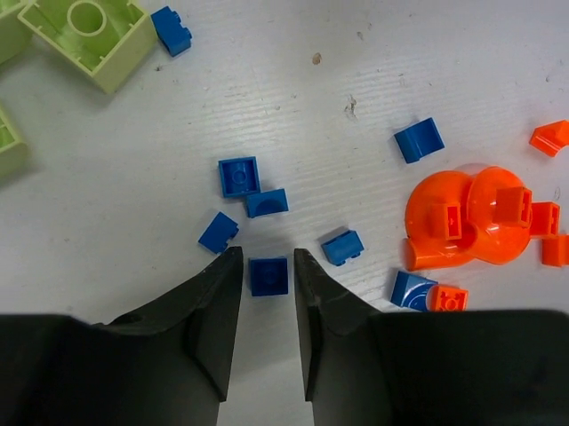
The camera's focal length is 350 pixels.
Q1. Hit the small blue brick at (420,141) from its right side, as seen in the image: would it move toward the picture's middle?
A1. yes

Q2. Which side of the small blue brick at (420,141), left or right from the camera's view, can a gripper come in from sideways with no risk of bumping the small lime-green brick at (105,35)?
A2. right

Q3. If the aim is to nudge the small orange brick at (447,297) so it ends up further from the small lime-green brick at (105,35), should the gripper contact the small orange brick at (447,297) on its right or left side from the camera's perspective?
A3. left

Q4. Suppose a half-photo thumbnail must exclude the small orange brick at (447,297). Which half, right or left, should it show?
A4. left

